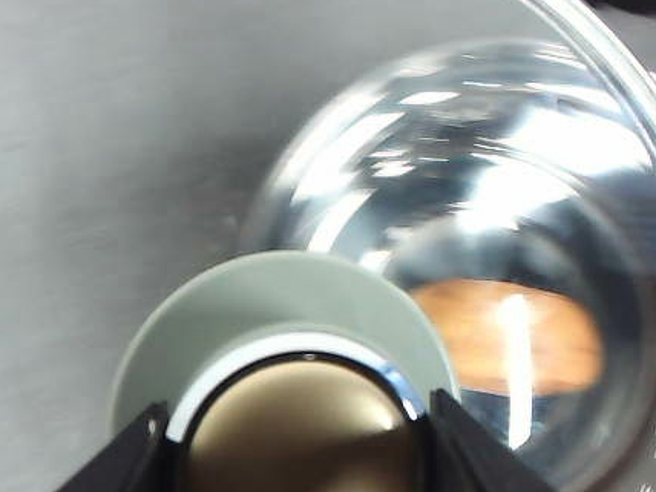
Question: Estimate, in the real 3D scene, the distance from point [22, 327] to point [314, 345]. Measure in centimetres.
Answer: 35.6 centimetres.

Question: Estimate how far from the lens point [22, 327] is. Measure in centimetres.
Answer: 41.9 centimetres.

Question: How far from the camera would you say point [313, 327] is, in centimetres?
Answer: 11.9 centimetres.

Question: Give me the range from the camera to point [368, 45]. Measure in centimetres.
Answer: 46.1 centimetres.

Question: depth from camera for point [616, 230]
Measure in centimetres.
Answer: 36.3 centimetres.

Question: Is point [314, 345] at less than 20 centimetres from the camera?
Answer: Yes.

